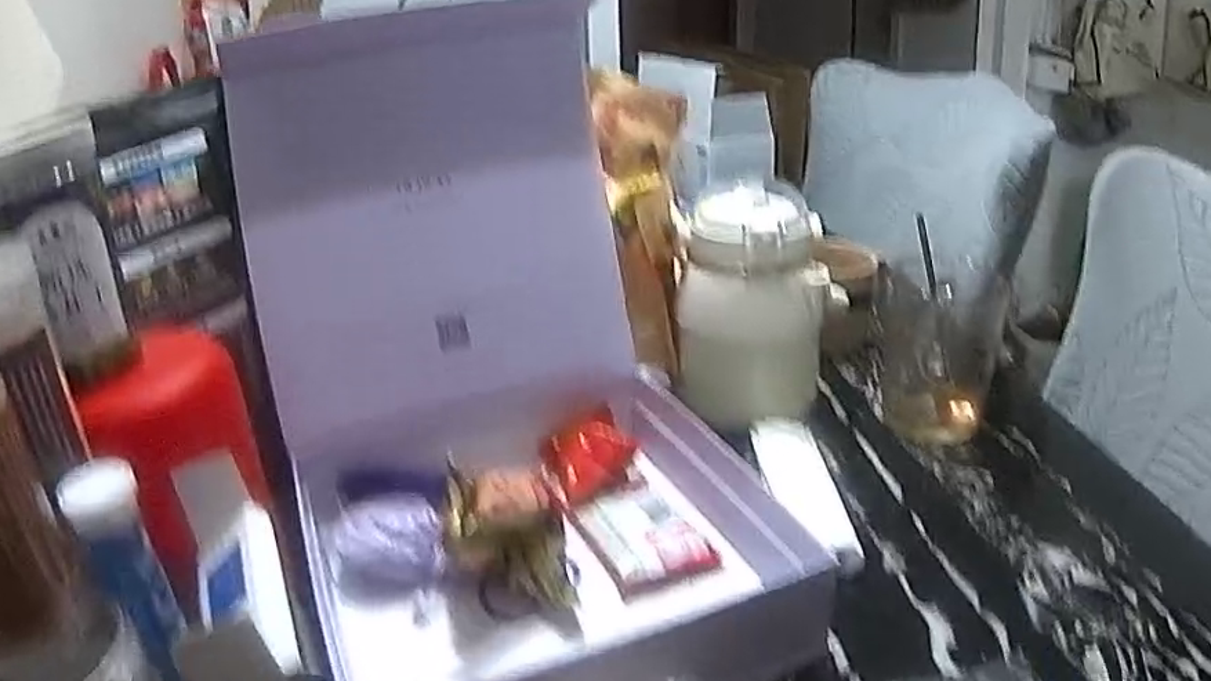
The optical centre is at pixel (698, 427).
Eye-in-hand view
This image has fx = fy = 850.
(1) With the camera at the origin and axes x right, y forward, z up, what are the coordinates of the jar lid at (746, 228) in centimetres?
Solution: (2.8, 49.9, 12.6)
